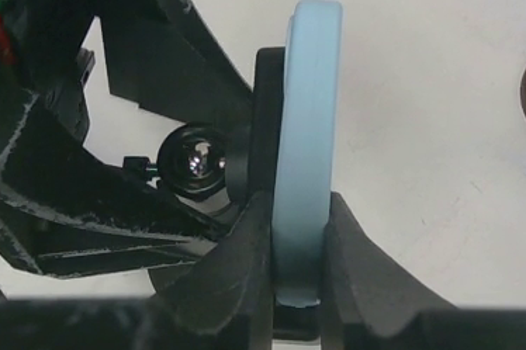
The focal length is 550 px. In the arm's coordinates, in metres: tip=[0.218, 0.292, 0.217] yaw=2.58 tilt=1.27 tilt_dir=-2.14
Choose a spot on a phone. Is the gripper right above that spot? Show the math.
Phone: pixel (312, 106)
Where the gripper would land: (298, 204)
Error right in the picture ~ 0.004 m
Error up in the picture ~ 0.013 m
Picture right, in the arm's axes = (cos(yaw), sin(yaw)) = (cos(2.58), sin(2.58)) = (-0.846, 0.533)
Picture up, in the arm's axes = (-sin(yaw), cos(yaw)) = (-0.533, -0.846)
Move = error right * picture right + error up * picture up = 0.004 * (-0.846, 0.533) + 0.013 * (-0.533, -0.846) = (-0.010, -0.009) m
Target = tip + move = (0.218, 0.292) + (-0.010, -0.009) = (0.208, 0.283) m
Length of the move = sqrt((-0.010)**2 + (-0.009)**2) = 0.013 m
Lined up (within 0.02 m)? 0.013 < 0.02, so yes
